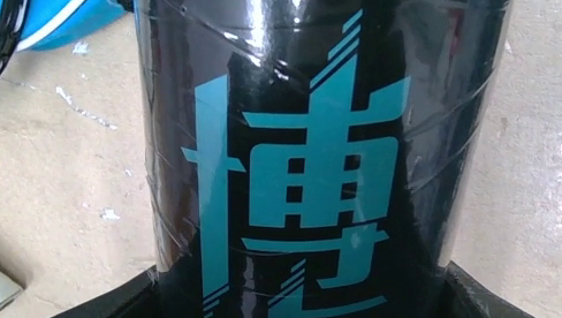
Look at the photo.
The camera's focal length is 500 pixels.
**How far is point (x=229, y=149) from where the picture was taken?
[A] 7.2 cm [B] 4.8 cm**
[A]

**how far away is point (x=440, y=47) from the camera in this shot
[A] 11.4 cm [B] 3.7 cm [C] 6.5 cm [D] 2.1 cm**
[C]

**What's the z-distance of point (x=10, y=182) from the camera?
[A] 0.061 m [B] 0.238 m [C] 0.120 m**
[B]

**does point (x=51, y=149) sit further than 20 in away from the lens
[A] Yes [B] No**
[B]

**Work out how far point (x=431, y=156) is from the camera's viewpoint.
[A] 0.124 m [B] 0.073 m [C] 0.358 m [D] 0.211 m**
[B]

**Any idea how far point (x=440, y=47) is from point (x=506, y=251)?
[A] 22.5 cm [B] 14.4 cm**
[B]

